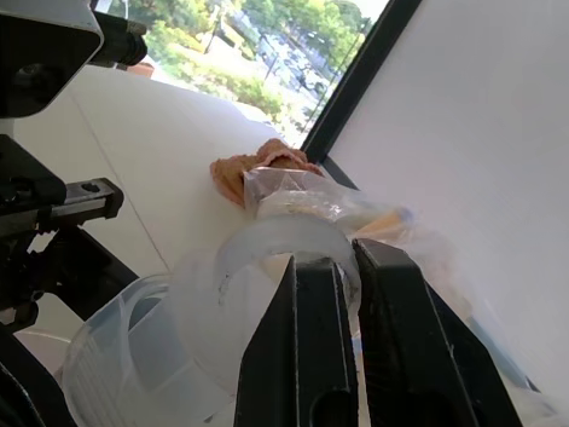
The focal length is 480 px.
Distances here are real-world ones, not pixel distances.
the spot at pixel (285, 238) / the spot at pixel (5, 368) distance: 7.0 cm.
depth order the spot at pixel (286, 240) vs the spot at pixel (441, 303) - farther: The spot at pixel (286, 240).
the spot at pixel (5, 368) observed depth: 10.5 cm.
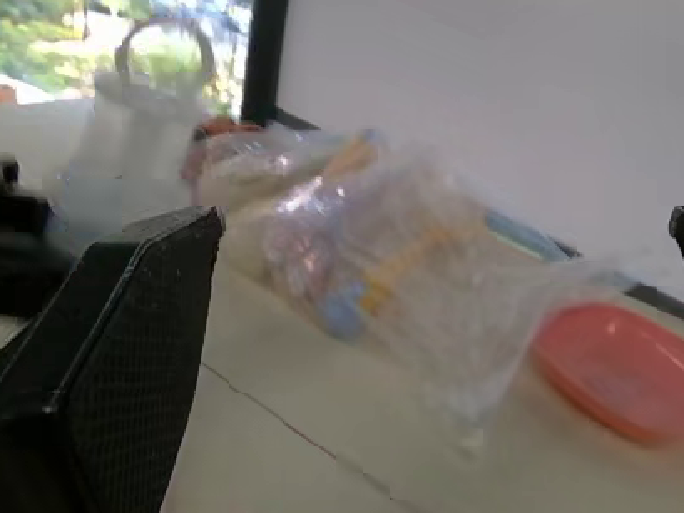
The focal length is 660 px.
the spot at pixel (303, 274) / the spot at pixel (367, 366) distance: 8.9 cm.
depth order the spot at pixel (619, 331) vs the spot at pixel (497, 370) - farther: The spot at pixel (619, 331).
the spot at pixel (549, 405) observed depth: 47.5 cm.
